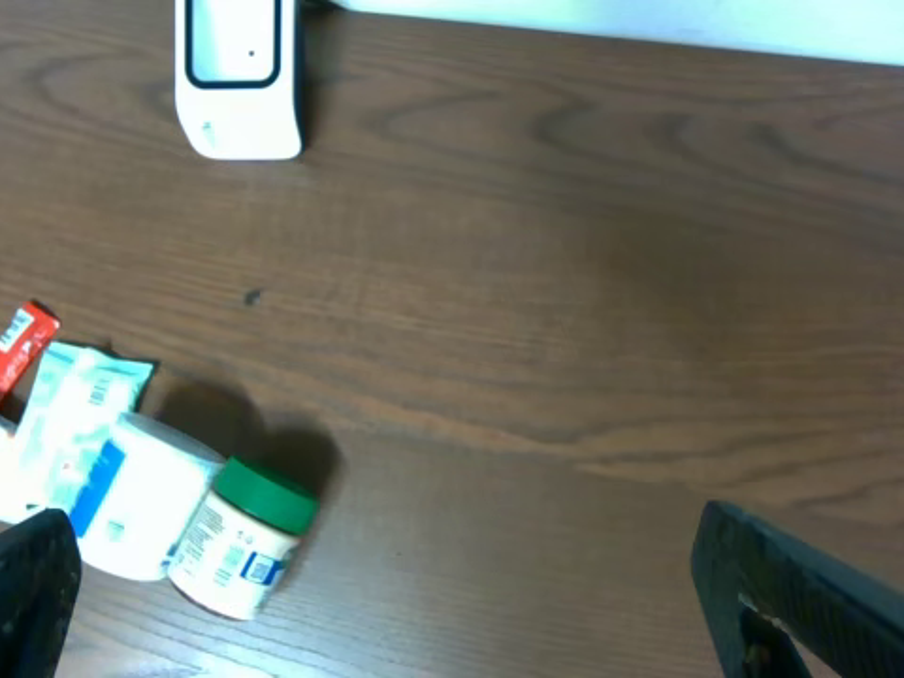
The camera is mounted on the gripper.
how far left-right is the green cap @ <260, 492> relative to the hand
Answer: 7.1 cm to the left
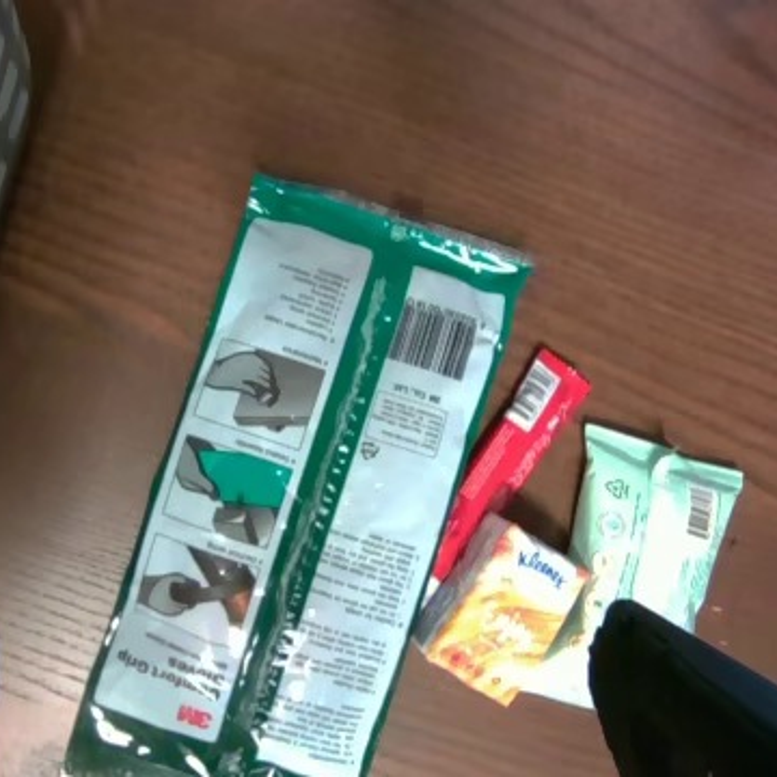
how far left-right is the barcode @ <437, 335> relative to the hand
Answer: 6.9 cm to the right
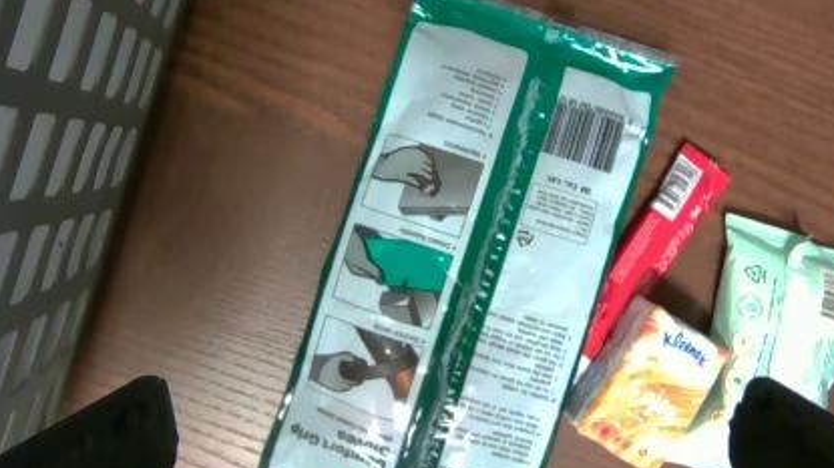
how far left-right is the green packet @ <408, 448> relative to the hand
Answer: 2.0 cm to the left
